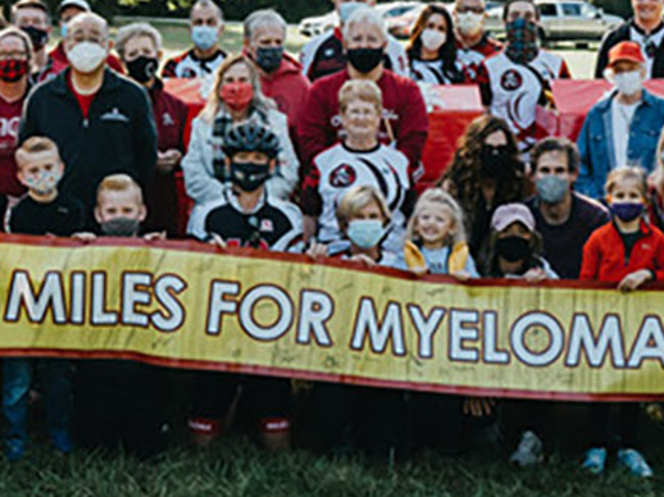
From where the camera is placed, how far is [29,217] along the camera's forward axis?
7.06m

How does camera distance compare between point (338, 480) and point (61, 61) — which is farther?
point (61, 61)

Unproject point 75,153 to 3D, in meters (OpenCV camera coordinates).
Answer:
(-1.29, -0.48, 7.56)

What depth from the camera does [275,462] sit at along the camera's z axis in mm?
6911

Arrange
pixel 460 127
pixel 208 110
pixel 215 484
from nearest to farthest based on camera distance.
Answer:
pixel 215 484 → pixel 208 110 → pixel 460 127

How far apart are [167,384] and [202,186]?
40.6 inches

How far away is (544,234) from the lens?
24.0 feet

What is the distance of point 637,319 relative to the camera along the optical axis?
6.83m

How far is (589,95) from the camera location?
1020 centimetres

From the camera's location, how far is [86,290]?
6.92m

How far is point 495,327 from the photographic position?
6.87 metres

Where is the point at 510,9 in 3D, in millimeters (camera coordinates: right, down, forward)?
(1166, -1561, 9833)

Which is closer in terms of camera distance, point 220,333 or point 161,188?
point 220,333

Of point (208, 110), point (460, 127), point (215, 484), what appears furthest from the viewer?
point (460, 127)

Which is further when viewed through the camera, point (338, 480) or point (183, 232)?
point (183, 232)

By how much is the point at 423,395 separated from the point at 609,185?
131cm

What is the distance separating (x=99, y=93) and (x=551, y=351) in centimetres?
265

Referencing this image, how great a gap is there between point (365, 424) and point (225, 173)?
1.48 m

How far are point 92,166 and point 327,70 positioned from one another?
2.14m

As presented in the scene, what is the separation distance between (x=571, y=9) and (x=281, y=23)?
45.0 meters

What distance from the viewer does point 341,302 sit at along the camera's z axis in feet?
22.6

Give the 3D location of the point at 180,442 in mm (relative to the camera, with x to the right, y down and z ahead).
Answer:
(-732, 942, 7279)

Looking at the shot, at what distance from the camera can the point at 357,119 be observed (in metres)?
7.55
